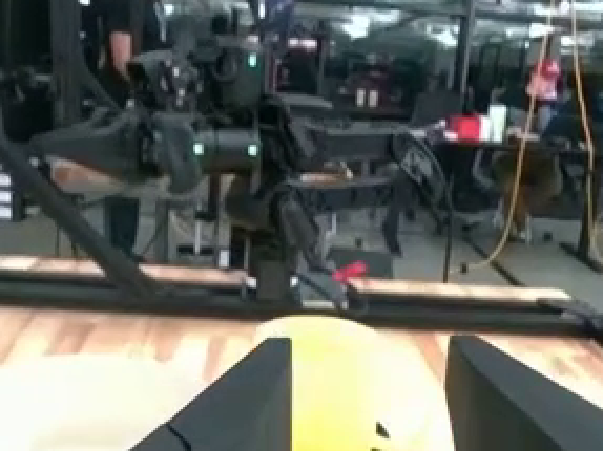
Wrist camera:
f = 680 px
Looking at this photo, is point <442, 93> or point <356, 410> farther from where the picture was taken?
Point <442, 93>
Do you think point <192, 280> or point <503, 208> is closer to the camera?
Point <192, 280>
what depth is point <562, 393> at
83 millimeters
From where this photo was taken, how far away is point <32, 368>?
430 millimeters
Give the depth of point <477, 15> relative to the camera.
4583 millimeters
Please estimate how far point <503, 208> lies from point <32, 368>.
4583 millimeters
